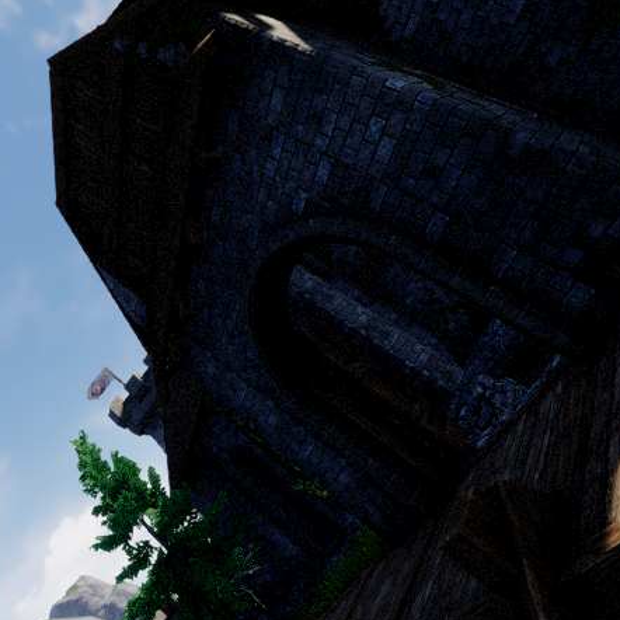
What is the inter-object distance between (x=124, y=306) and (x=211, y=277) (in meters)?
2.97

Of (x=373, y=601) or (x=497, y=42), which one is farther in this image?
(x=373, y=601)

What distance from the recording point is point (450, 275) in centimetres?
494

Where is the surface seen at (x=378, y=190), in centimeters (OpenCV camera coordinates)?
(76, -141, 518)

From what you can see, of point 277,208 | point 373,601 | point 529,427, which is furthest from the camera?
point 373,601

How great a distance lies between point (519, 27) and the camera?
20.5ft

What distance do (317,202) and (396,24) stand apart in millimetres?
3656

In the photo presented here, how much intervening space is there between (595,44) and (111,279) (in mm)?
8898

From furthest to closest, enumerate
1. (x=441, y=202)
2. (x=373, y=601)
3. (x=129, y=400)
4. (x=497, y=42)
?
(x=129, y=400)
(x=373, y=601)
(x=497, y=42)
(x=441, y=202)

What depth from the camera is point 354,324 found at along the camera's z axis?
10159mm

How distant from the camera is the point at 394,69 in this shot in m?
5.08

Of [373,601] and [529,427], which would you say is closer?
[529,427]

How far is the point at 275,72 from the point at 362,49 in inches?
97.5

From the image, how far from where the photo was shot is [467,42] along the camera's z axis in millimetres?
6612

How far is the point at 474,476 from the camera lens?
6048mm

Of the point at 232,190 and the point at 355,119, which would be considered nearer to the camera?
the point at 355,119

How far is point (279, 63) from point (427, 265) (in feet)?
9.43

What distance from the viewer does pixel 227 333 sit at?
779cm

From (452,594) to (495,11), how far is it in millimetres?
7065

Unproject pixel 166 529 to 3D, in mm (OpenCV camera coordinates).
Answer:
(-4571, 6764, 14334)

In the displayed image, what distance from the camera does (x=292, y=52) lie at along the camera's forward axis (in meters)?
4.85

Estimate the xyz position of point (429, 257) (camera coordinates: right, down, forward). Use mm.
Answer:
(1267, -603, 5007)

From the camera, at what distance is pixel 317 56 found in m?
4.74
